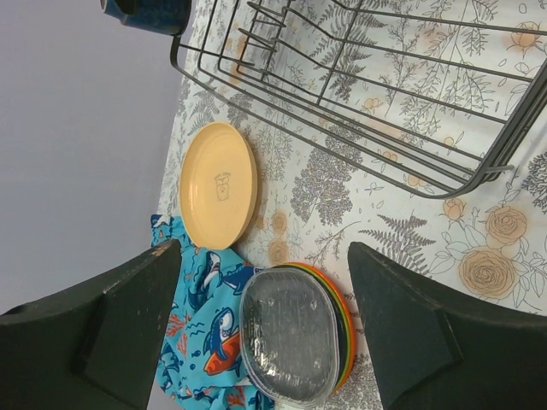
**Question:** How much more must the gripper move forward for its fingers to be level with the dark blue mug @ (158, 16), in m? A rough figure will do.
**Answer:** Around 0.29 meters to go.

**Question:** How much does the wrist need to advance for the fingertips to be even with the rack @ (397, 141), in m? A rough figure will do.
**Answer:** Around 0.17 meters to go.

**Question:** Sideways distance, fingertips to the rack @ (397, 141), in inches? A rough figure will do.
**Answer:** Around 5 inches to the right.

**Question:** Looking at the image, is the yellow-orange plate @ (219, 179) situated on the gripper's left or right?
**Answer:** Hmm, left.

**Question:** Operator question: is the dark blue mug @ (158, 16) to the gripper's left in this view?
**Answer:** Yes.

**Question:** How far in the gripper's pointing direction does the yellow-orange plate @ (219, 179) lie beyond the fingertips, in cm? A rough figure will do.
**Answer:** Around 29 centimeters forward.

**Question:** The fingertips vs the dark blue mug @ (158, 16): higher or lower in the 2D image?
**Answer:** In the 2D image, the fingertips appear lower than the dark blue mug @ (158, 16).

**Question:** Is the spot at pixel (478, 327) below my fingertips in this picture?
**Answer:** Yes.

